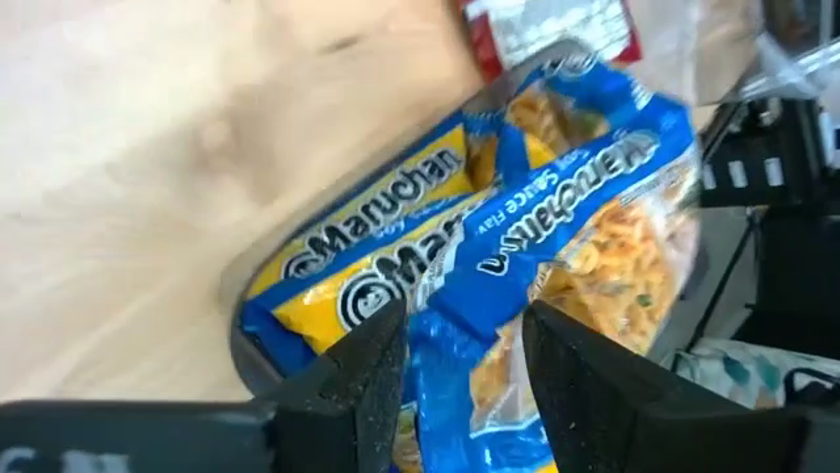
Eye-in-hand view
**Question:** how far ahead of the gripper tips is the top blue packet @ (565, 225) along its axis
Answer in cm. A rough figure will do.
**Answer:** 3

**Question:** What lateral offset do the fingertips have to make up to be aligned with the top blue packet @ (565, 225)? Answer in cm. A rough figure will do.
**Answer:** 3 to the right

